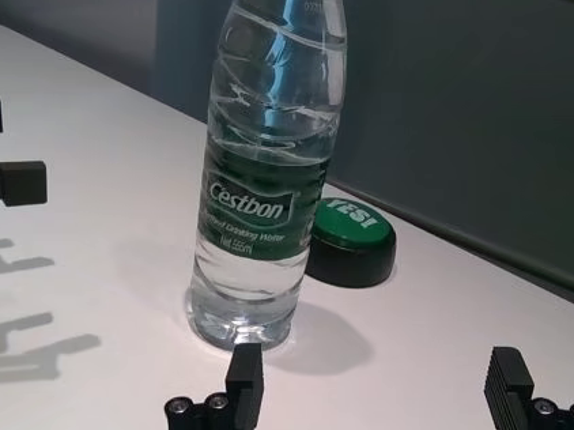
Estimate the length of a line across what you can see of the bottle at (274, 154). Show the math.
Real size: about 5.5 cm
Edges: (205, 147), (328, 161)
Apparent size = sqrt((328 - 205)^2 + (161 - 147)^2) = 124 px
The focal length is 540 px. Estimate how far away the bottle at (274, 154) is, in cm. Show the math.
Depth = focal length * real size / apparent size = 540 * 5.5 / 124 = 24.0 cm
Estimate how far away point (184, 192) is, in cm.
42.9
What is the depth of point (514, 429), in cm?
13.9
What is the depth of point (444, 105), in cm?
72.9
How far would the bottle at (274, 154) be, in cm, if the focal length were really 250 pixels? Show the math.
Depth = focal length * real size / apparent size = 250 * 5.5 / 124 = 11.1 cm
